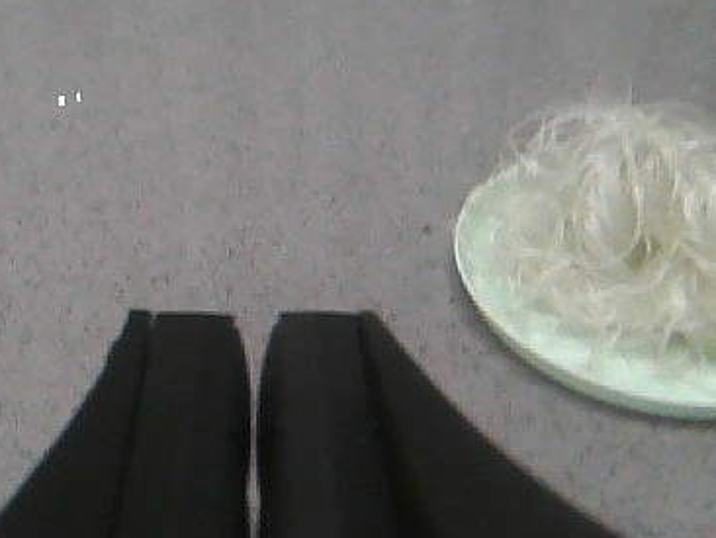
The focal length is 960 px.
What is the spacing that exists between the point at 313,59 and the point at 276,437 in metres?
0.601

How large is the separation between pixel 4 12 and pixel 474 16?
0.373 meters

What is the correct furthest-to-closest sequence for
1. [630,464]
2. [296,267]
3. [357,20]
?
[357,20] > [296,267] > [630,464]

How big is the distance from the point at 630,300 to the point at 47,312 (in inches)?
10.79

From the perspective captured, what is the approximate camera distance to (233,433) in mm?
95

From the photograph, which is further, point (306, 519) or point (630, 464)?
point (630, 464)

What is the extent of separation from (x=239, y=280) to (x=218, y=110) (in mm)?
170

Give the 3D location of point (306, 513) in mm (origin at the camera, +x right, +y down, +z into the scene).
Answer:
(-5, 21, 86)

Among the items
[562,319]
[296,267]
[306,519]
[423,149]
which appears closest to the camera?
[306,519]

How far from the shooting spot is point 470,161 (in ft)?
1.891

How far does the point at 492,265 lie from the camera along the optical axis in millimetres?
488

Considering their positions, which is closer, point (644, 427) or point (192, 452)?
point (192, 452)

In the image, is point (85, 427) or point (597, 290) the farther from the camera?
point (597, 290)

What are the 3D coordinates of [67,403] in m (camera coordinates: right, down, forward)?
(-0.130, 0.060, 0.428)

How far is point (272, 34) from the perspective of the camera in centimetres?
70.7

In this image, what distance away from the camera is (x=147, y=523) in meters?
0.080

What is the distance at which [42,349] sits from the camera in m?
0.454

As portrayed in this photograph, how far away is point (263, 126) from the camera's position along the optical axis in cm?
60.4

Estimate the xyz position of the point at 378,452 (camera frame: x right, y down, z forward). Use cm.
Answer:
(0.2, 1.7, 9.4)

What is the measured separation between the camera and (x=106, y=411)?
0.093m

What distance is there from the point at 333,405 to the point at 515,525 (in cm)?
2.7

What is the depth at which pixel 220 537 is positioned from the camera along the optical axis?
0.263 feet

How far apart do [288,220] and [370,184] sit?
5.7 centimetres
